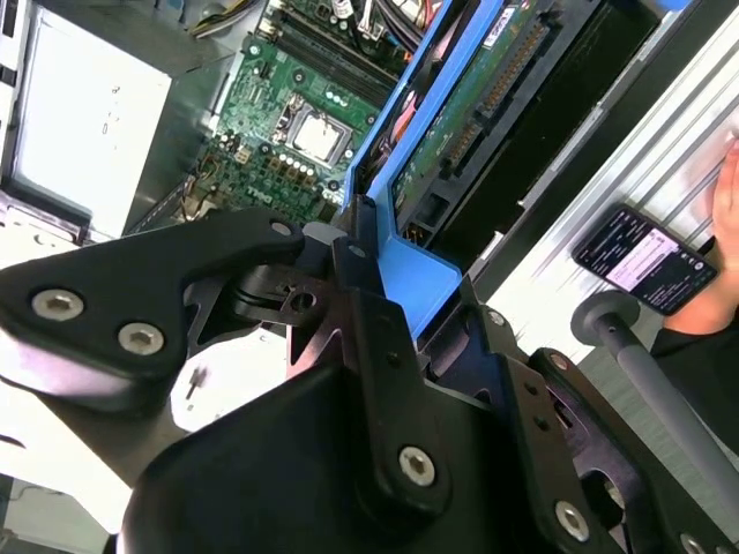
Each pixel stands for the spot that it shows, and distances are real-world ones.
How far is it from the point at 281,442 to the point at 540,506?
0.04 meters

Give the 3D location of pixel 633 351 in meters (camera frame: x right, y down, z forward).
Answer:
(0.288, 0.084, 0.493)

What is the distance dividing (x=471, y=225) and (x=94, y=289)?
0.316 ft

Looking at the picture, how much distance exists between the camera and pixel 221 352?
1.945ft

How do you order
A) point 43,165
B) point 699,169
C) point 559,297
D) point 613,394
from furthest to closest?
point 613,394 > point 559,297 > point 699,169 > point 43,165

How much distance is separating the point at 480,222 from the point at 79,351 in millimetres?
103

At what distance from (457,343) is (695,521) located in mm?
63

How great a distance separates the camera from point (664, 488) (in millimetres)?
89

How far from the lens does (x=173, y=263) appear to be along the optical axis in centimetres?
8.3

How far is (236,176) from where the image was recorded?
0.45 m

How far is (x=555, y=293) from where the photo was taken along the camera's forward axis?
540 mm

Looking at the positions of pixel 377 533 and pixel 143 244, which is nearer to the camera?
pixel 377 533

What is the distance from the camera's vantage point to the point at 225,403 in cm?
64.4

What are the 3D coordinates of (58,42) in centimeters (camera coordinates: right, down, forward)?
(-18.3, -13.7, 26.6)

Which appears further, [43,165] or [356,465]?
[43,165]

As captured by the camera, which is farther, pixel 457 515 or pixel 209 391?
pixel 209 391

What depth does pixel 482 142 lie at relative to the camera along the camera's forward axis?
0.398 feet

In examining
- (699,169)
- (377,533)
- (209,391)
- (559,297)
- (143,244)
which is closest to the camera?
(377,533)

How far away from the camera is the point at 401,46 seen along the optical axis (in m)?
0.37

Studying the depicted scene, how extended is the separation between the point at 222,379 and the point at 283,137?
352 mm

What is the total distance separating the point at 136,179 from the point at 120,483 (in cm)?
29.5

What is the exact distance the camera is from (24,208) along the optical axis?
31.1 cm

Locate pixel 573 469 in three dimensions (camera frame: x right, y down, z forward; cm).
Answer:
(3.6, 3.4, 8.0)
